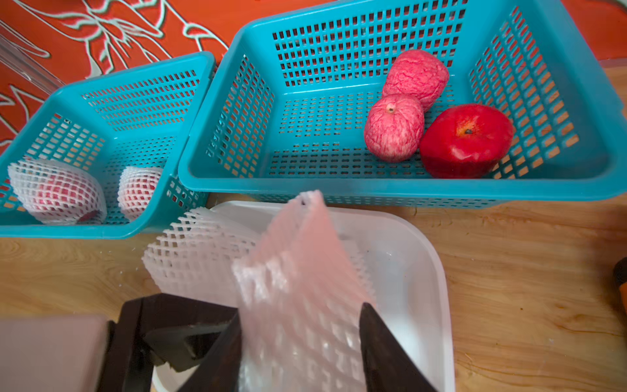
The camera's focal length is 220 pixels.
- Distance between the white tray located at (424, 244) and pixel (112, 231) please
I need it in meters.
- 0.289 meters
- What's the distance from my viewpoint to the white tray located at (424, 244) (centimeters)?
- 17.5 centimeters
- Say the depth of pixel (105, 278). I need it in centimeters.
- 32.4 centimeters
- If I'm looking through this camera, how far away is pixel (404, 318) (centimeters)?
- 20.8 centimeters
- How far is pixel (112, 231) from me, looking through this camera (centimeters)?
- 21.6 centimeters
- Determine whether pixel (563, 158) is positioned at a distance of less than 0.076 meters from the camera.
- nope
